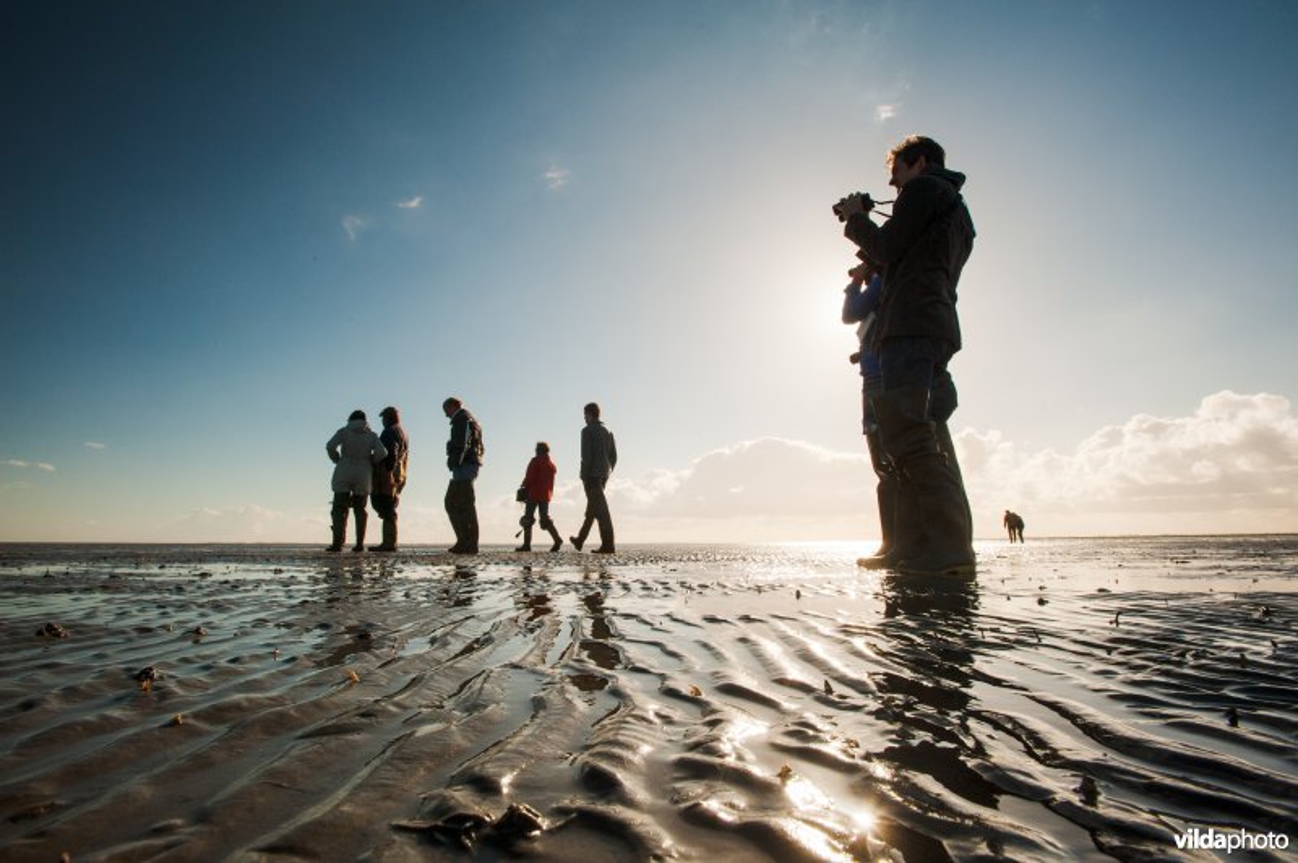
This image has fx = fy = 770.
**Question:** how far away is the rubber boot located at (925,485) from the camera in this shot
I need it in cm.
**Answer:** 337 centimeters.

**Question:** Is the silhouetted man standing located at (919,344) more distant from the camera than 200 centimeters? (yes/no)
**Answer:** Yes.

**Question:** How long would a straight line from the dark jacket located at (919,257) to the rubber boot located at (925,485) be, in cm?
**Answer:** 102 centimeters.

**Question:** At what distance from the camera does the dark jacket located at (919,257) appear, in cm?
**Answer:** 342 centimeters.

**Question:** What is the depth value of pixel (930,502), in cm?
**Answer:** 336 centimeters.

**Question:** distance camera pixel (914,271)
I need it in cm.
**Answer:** 342 centimeters.

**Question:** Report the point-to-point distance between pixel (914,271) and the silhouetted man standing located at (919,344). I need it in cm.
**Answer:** 32 centimeters.

